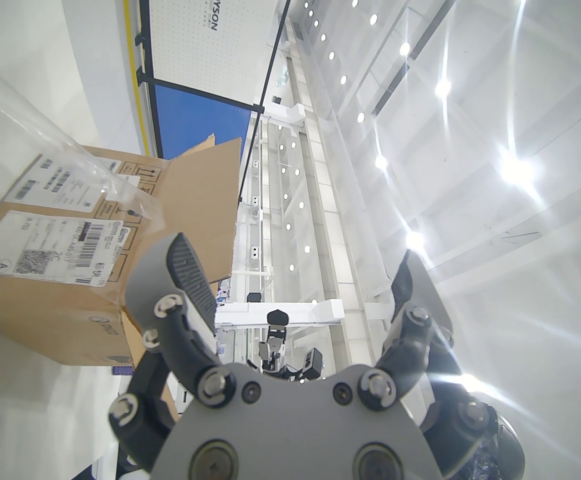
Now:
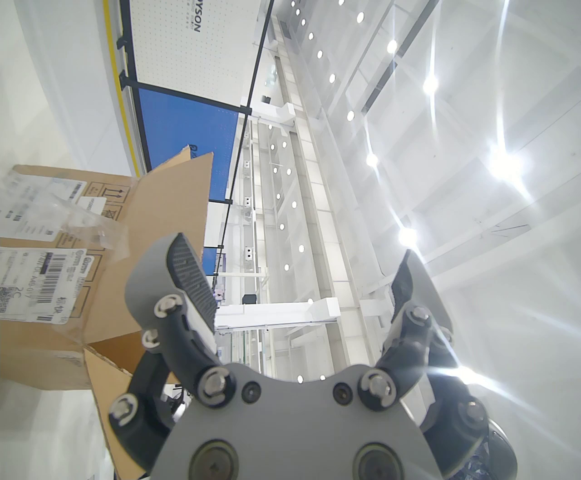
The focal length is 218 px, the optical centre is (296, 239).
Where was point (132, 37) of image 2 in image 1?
[150, 34]
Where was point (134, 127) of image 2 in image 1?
[149, 123]
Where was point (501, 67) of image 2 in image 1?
[514, 73]
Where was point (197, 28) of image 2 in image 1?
[214, 26]
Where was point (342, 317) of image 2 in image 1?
[345, 319]
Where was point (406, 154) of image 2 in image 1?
[416, 157]
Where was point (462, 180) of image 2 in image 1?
[472, 184]
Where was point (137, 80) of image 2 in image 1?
[153, 77]
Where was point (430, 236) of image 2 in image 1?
[438, 240]
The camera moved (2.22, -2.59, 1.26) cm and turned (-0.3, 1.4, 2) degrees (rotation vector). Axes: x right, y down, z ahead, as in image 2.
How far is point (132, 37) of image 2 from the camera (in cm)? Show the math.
Same point in image 1: (150, 34)
Lens distortion: too large to triangulate
Depth by eye ≈ 158.9 cm
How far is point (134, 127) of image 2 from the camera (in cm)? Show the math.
Same point in image 1: (149, 123)
Lens distortion: too large to triangulate
Depth by eye ≈ 218.4 cm
